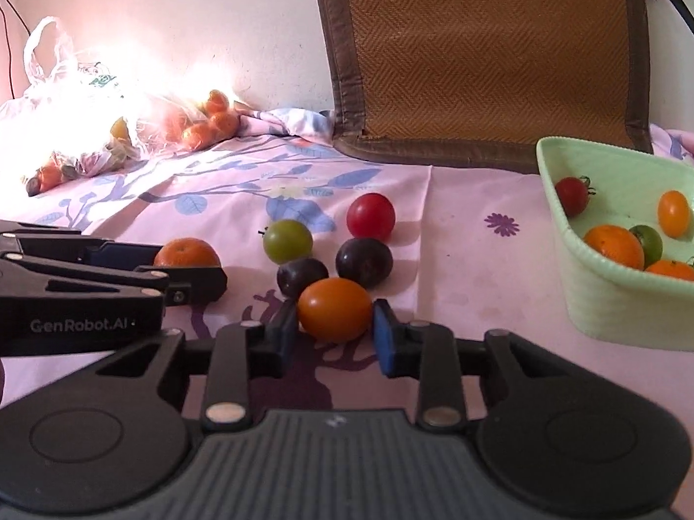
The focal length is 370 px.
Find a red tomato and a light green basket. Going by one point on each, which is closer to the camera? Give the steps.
Red tomato: pixel (370, 216), depth: about 21.2 cm
Light green basket: pixel (618, 304), depth: about 11.6 cm
Depths: 11.6 < 21.2
Closer: light green basket
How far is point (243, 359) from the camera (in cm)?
7.5
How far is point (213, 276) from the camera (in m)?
0.167
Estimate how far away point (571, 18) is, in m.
0.281
